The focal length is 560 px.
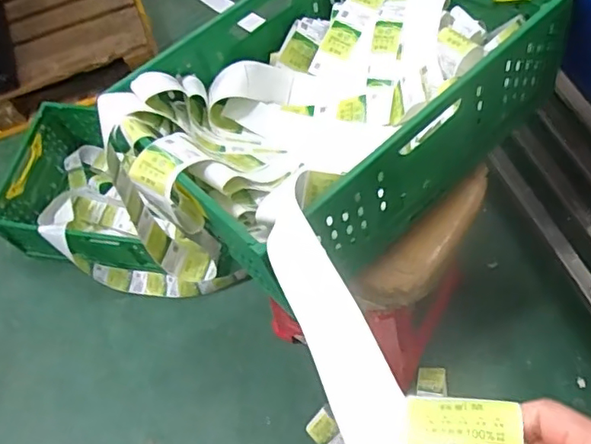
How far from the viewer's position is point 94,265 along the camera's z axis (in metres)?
1.726

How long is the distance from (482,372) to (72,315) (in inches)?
47.87

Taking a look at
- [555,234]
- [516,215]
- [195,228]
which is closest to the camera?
[195,228]

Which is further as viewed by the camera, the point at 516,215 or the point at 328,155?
the point at 516,215

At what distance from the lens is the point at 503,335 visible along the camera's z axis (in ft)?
4.599

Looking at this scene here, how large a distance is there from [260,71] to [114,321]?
1.035 meters

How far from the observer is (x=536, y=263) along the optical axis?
1.379 m

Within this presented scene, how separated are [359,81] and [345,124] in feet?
0.304

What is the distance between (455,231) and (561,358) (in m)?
0.705

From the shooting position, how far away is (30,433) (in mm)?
1627

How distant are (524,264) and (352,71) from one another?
2.417 feet

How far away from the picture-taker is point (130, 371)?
162.9cm

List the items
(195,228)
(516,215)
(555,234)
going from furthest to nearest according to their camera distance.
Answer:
(516,215)
(555,234)
(195,228)

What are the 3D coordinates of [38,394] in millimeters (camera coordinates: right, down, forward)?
(-731, 499, 1704)

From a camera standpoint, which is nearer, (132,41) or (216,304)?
(216,304)

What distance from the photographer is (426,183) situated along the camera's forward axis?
833mm

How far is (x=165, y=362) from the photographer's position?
1610 millimetres

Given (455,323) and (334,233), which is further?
(455,323)

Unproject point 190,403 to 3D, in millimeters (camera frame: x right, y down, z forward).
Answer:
(-280, 493, 1550)

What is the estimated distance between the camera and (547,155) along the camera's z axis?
4.495ft

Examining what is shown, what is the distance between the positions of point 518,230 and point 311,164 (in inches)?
28.80

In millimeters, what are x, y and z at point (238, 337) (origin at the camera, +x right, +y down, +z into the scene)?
(-153, 322, 1583)

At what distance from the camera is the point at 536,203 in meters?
1.330
